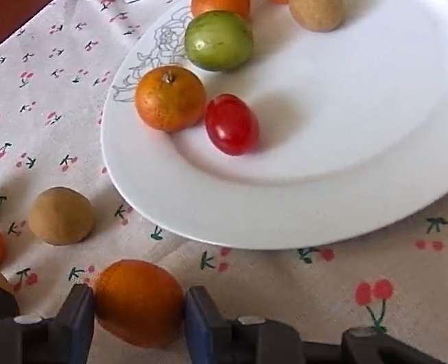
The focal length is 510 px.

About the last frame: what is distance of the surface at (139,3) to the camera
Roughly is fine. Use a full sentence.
In camera coordinates, the surface at (139,3) has a depth of 35 centimeters.
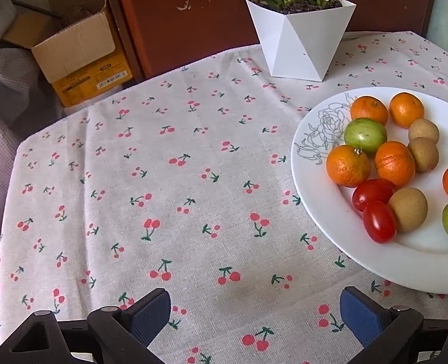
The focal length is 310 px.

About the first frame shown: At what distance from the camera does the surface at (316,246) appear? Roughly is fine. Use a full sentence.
Seen from the camera, the surface at (316,246) lies at a depth of 16 centimeters.
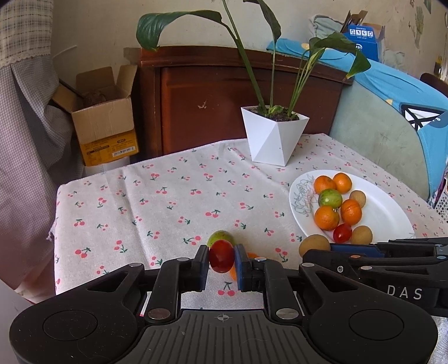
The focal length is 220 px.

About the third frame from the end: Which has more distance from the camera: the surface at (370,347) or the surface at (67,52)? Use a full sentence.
Comparing the surface at (67,52) with the surface at (370,347), the object at greater depth is the surface at (67,52).
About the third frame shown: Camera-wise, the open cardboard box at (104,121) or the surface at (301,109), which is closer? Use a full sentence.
Looking at the open cardboard box at (104,121) and the surface at (301,109), the camera sits closer to the open cardboard box at (104,121).
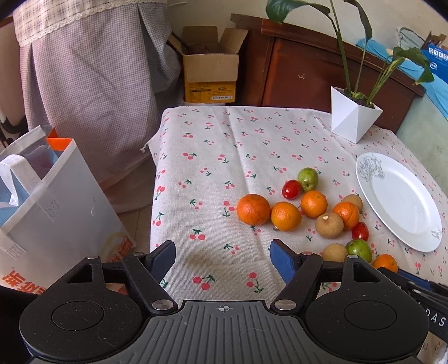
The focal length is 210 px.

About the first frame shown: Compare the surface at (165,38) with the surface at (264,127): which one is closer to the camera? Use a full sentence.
Of the surface at (165,38) and the surface at (264,127), the shallower in depth is the surface at (264,127).
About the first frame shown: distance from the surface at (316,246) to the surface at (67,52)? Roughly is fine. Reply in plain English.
Straight-line distance, the surface at (316,246) to the surface at (67,52): 26 centimeters.
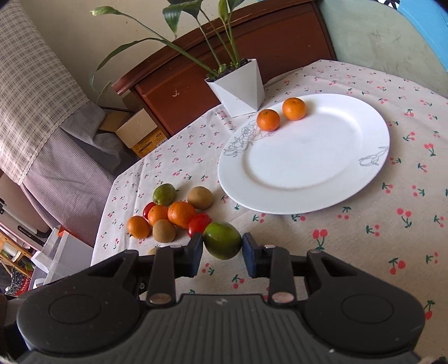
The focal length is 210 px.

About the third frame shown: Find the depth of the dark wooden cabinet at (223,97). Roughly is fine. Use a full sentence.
Seen from the camera, the dark wooden cabinet at (223,97) lies at a depth of 34 centimeters.
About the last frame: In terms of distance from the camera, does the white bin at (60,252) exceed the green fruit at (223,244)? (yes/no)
yes
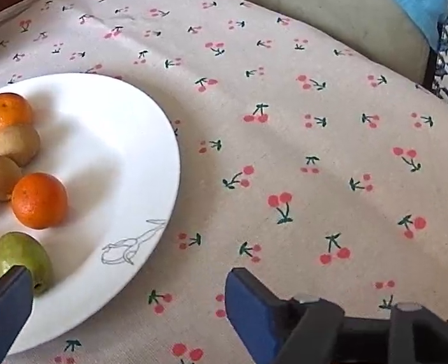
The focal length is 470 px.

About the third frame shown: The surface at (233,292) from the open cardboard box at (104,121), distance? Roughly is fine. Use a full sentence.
Taking depth into account, the surface at (233,292) and the open cardboard box at (104,121) are 38 centimeters apart.
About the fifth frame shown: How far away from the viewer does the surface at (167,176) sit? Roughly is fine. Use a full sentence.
The z-distance from the camera to the surface at (167,176) is 34 centimeters.
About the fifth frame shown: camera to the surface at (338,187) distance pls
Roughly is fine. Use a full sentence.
Relative to the camera, the surface at (338,187) sits at a depth of 15 centimeters.
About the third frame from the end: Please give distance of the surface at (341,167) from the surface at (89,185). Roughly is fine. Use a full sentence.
The distance from the surface at (341,167) to the surface at (89,185) is 40 centimeters.
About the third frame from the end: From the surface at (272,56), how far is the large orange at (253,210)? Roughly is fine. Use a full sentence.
The distance from the surface at (272,56) to the large orange at (253,210) is 29 centimeters.
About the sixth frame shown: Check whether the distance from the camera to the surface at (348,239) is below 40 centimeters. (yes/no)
yes
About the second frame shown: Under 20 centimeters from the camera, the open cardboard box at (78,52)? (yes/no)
no
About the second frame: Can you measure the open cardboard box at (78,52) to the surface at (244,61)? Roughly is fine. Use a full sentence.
Measured point to point, the open cardboard box at (78,52) and the surface at (244,61) are 25 centimeters apart.
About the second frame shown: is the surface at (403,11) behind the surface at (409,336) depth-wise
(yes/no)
yes
